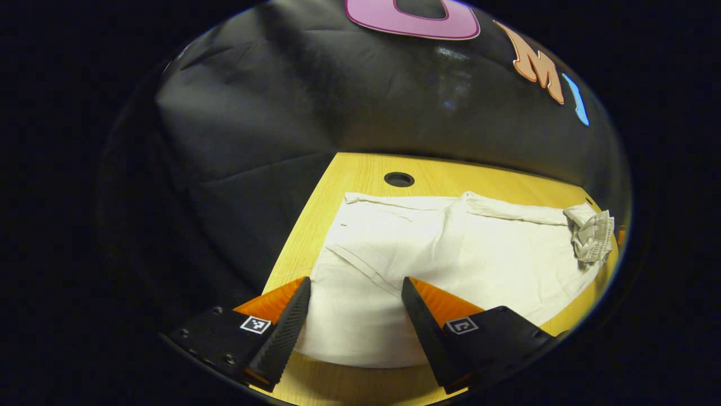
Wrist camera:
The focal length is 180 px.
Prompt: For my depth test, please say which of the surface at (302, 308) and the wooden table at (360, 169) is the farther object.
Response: The wooden table at (360, 169).

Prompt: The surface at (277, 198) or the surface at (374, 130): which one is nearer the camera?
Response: The surface at (374, 130).

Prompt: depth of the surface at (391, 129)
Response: 35.1 cm.

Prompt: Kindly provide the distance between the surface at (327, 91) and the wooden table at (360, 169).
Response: 19.5 cm.

